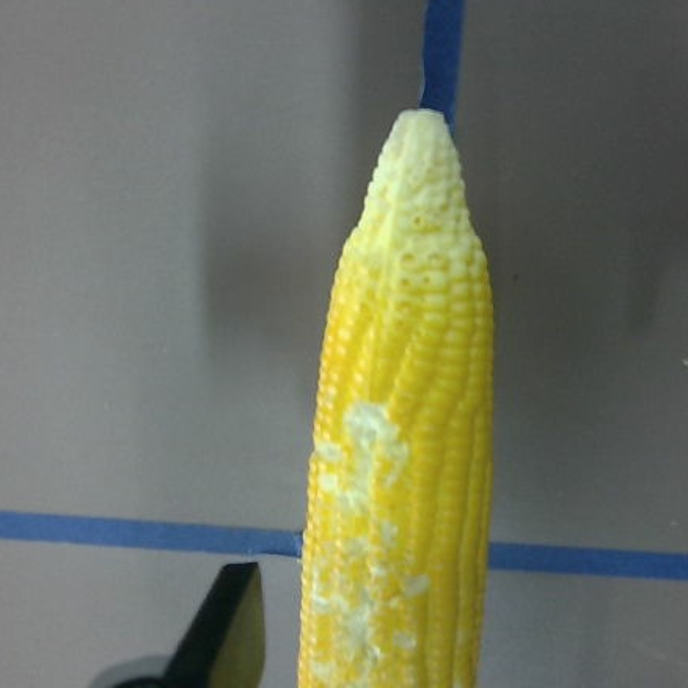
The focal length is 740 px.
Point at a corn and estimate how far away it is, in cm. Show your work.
Location: (395, 542)
Edge pixels: (318, 396), (490, 406)
Span in pixels = √((490 - 318)² + (406 - 396)²) = 172 px
True span ≈ 4.2 cm
Distance = focal length · true span / span in pixels = 740 · 4.2 / 172 = 18.1 cm
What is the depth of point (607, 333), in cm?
21.3
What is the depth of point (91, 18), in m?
0.181
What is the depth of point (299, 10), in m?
0.182
